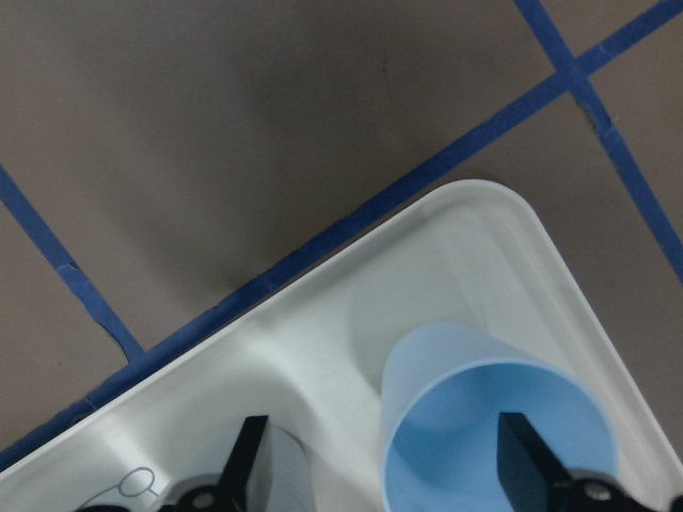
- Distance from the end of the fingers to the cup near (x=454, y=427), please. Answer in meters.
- 0.087 m from the fingertips.
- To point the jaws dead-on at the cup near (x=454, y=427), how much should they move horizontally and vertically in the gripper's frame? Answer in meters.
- Shift 0.039 m right and 0.031 m down.
